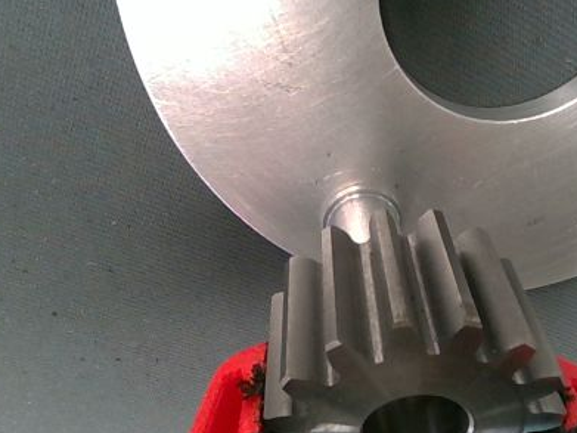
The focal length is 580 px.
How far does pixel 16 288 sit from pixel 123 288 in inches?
0.93

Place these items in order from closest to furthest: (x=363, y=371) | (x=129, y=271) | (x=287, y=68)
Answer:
(x=363, y=371), (x=287, y=68), (x=129, y=271)

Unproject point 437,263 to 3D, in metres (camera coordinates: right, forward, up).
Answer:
(0.020, 0.076, -0.006)

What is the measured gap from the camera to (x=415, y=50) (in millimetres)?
108

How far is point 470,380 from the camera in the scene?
0.072 meters

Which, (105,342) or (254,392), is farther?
(105,342)

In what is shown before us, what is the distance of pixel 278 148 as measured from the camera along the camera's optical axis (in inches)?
4.42

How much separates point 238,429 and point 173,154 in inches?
2.38

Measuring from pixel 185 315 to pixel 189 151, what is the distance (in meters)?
0.046

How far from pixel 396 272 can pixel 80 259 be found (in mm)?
83

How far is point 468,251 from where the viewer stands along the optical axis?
0.083 metres

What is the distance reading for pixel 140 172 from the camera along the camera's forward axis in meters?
0.121

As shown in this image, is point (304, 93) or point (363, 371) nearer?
point (363, 371)

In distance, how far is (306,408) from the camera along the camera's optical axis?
0.076m

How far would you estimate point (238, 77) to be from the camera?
0.105m

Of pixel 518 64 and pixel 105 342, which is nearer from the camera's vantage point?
pixel 518 64

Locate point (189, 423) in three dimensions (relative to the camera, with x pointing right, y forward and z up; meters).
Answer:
(-0.027, 0.160, -0.057)

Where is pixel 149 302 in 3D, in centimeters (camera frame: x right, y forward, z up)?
(-3.2, 13.8, -2.0)

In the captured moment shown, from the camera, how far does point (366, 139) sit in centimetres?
11.1

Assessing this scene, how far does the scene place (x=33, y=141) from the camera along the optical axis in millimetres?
118

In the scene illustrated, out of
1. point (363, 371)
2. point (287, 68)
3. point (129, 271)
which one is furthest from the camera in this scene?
point (129, 271)
